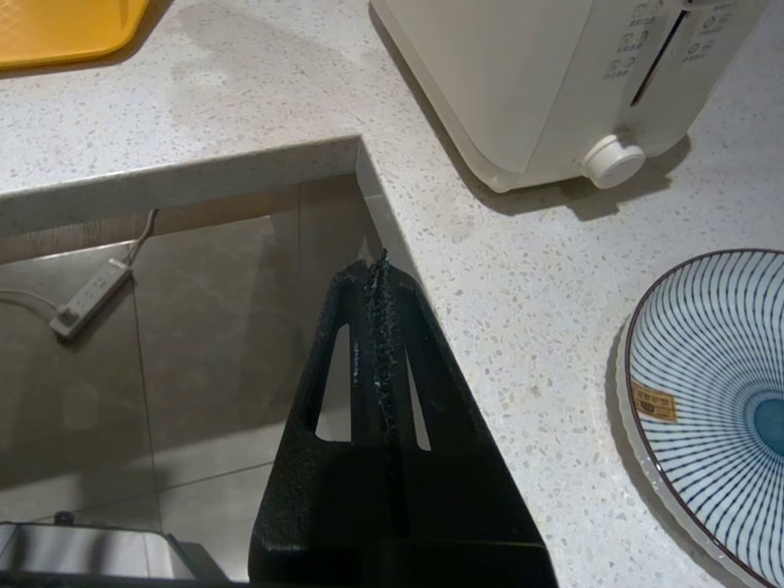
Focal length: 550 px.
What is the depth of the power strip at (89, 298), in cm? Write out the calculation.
Real size ~ 21.8 cm
Opposite edges: (55, 333), (125, 263)
Size in pixels = sqrt((125 - 55)**2 + (333 - 263)**2) = 99 px
Distance = focal length * real size / size in pixels = 550 * 21.8 / 99 = 121.1 cm
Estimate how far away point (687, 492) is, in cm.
24.9
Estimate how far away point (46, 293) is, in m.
1.28
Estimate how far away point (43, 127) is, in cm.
35.6
